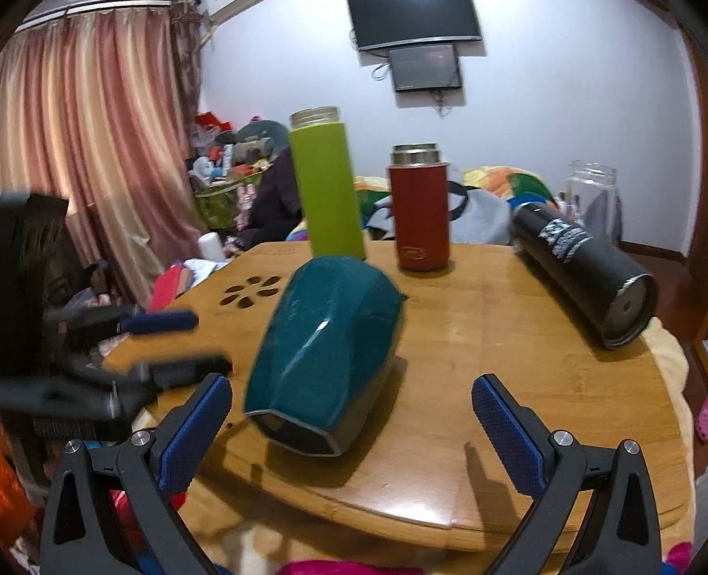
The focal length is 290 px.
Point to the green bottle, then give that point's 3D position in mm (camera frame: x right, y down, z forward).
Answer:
(331, 189), at (-23, -102, 287)

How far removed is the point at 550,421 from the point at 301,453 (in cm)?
13.4

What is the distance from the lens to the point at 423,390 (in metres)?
0.16

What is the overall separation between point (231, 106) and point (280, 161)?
4.596 feet

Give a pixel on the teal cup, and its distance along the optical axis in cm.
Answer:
(326, 346), 11.4 cm

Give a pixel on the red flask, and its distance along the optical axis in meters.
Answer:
(421, 212), 0.261 meters

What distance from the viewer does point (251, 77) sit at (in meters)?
1.60

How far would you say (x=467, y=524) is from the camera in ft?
0.27

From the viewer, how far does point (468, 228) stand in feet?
1.58

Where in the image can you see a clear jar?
(592, 184)

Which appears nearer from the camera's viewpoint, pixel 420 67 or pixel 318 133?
pixel 318 133

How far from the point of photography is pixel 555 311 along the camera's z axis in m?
0.20

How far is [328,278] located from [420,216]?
6.34 inches

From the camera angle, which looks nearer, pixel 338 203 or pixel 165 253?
pixel 338 203

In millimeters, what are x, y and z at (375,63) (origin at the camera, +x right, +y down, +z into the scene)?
(136, -1375, 1353)

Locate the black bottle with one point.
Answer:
(583,272)

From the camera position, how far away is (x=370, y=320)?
13.1 cm

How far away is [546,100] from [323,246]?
1.74 metres

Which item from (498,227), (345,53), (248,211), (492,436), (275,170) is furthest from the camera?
(345,53)

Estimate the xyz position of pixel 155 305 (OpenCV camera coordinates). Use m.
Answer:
(-0.630, 0.052, 0.752)

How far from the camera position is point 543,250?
227 millimetres

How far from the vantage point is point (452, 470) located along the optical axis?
10.9cm
